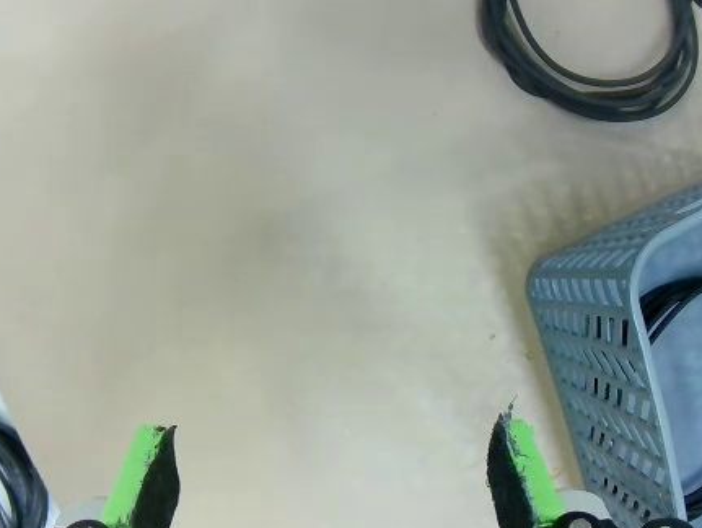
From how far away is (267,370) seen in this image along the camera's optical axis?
1.034ft

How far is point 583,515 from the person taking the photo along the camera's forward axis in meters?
0.090

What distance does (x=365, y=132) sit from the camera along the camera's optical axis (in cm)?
31.9

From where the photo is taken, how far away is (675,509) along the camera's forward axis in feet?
0.693

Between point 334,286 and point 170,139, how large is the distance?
4.75 inches

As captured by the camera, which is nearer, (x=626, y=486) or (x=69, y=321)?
(x=626, y=486)

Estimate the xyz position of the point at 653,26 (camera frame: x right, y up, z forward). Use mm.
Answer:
(205, 160, 340)

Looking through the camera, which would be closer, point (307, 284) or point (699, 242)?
point (307, 284)

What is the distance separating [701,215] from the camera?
0.705ft

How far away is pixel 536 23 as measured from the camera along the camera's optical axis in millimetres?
330

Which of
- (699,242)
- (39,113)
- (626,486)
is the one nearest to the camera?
(626,486)

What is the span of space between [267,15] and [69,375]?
23.2 cm

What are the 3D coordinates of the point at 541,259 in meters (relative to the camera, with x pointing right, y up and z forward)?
(0.109, 0.002, 0.325)

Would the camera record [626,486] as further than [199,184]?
No

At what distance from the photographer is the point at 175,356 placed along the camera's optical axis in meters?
0.309

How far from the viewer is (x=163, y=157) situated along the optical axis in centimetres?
30.6

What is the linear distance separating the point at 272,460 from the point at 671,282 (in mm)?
269

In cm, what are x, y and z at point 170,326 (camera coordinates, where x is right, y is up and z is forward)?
(-9.8, -3.4, 30.9)

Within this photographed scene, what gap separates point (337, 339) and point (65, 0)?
256mm

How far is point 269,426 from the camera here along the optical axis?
0.316 metres

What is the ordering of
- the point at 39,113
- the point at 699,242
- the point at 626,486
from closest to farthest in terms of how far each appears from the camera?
1. the point at 626,486
2. the point at 39,113
3. the point at 699,242

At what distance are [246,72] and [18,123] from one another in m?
0.137

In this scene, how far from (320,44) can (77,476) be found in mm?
286
